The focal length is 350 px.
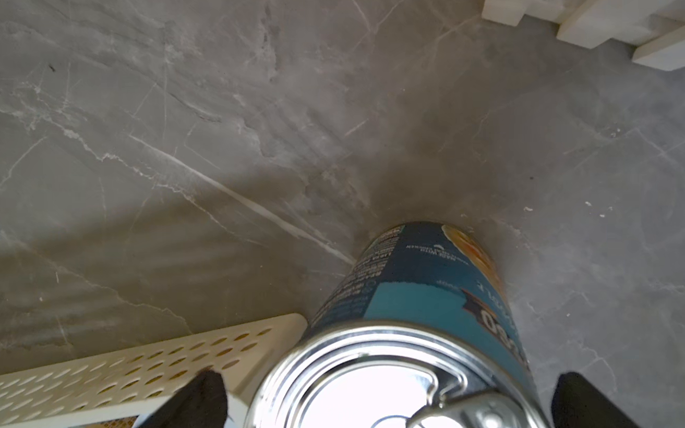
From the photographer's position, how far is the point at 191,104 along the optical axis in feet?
0.71

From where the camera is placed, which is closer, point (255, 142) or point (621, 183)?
point (621, 183)

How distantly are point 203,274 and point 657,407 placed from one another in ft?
0.88

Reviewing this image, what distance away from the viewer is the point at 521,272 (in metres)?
0.18

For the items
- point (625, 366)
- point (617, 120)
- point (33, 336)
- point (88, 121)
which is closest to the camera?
point (617, 120)

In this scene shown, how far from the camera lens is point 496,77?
6.58 inches

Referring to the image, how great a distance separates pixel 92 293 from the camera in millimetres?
262

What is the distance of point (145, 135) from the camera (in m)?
0.23

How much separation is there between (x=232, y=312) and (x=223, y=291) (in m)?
0.01

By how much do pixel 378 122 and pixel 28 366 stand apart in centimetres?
30.4

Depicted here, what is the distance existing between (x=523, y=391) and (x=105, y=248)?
0.861ft

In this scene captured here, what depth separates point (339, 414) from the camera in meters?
0.10

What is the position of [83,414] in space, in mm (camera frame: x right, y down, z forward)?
(-106, 77, 165)

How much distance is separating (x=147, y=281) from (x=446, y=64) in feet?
0.74

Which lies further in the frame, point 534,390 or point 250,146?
point 250,146

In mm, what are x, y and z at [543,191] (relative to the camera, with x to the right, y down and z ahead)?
(103, -11, 169)

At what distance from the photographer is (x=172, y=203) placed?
234mm

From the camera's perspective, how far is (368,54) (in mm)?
183

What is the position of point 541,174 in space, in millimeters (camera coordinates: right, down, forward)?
(102, -19, 168)

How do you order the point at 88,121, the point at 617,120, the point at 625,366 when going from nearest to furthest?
the point at 617,120 < the point at 625,366 < the point at 88,121

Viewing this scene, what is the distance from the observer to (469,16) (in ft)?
0.54

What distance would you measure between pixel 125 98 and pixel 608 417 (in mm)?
270

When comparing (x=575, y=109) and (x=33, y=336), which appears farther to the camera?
(x=33, y=336)
